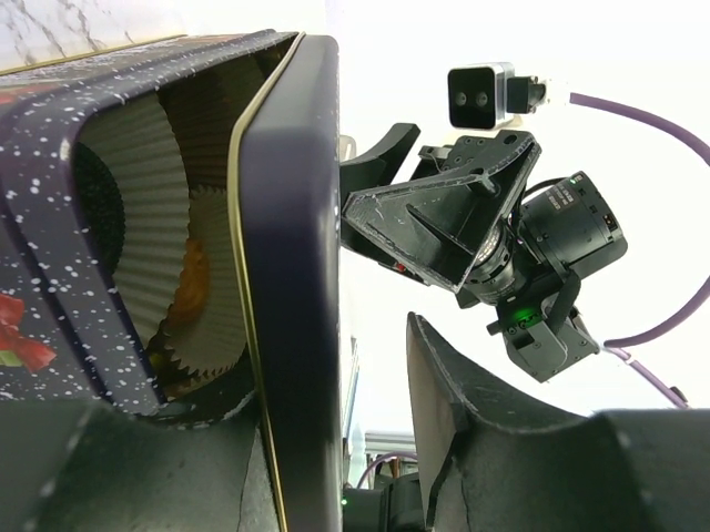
**Question:** Camera-to-point at (253, 514) range (cm)?
**Answer:** 7.4 centimeters

**Question:** Can you tell if the point at (624, 45) is more than 22 centimeters away from the camera?
**Answer:** yep

**Question:** the point at (501, 280) or the point at (267, 131) nearer to camera
**Answer:** the point at (267, 131)

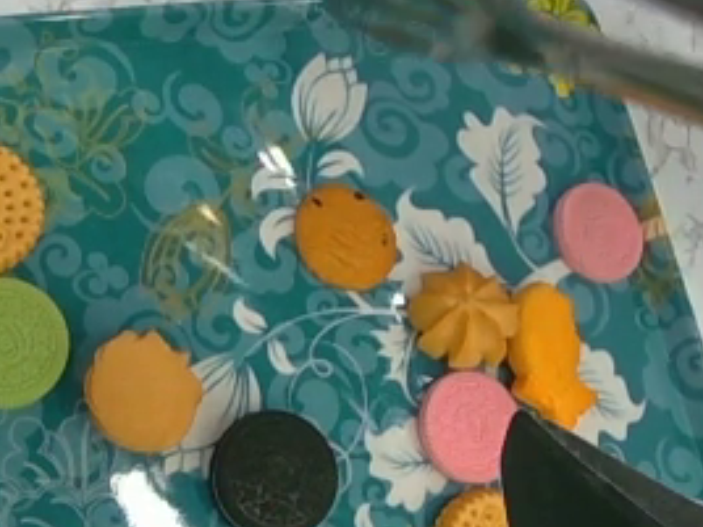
**Question:** Camera-to-point at (226, 373) range (cm)?
**Answer:** 36.9 centimeters

**Question:** Can you tell if the point at (302, 289) is more than 31 centimeters away from the camera?
**Answer:** yep

**Question:** the point at (520, 478) or the point at (636, 163) nearer to camera
**Answer:** the point at (520, 478)

